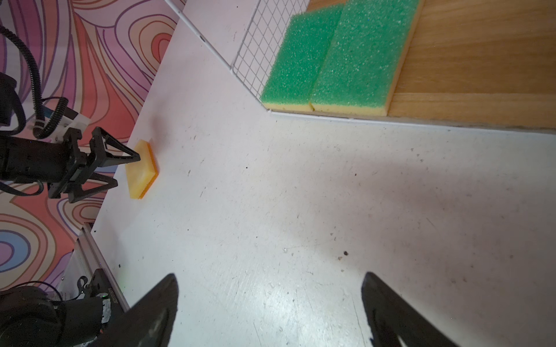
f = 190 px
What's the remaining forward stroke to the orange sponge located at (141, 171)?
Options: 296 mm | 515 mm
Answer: 296 mm
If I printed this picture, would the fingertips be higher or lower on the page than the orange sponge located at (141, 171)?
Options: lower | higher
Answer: lower
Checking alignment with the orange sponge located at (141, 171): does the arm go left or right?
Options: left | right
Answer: left
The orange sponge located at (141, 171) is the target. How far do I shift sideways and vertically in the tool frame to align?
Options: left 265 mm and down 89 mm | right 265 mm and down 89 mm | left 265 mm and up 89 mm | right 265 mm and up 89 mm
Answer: left 265 mm and down 89 mm
